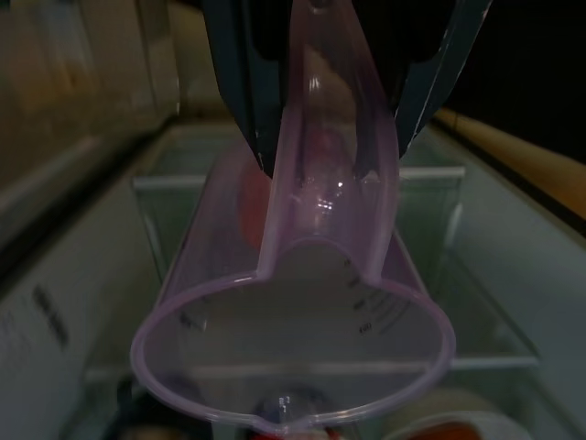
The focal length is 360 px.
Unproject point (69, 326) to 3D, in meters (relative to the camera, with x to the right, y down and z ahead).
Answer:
(-0.205, 0.091, 0.325)

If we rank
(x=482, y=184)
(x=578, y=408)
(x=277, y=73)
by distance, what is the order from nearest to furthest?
(x=277, y=73) < (x=578, y=408) < (x=482, y=184)

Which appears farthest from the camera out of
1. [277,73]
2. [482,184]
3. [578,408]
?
[482,184]

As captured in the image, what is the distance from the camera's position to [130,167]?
0.472 m

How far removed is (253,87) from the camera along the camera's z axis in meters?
0.066

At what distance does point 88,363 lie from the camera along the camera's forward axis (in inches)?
13.67

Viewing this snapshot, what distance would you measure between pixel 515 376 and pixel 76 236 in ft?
1.491

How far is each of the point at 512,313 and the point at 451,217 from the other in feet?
0.535

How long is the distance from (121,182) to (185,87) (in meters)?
0.318

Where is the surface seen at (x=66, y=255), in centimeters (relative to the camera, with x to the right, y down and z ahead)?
(-21.0, 2.6, 32.9)

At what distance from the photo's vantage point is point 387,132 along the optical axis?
7.4 cm

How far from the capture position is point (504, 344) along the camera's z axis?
40.4cm

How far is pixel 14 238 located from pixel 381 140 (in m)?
0.325

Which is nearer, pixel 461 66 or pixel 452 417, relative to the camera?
pixel 461 66

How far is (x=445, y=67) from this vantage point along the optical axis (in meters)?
0.064

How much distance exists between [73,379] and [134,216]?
20.4 centimetres

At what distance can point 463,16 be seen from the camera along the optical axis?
6.1cm

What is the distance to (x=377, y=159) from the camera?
0.250ft

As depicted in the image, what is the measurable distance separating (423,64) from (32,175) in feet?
1.048

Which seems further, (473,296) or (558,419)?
(473,296)

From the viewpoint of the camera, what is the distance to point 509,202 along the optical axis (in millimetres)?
400

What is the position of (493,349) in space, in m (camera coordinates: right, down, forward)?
(0.236, 0.144, 0.419)

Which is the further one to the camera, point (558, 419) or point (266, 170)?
point (558, 419)
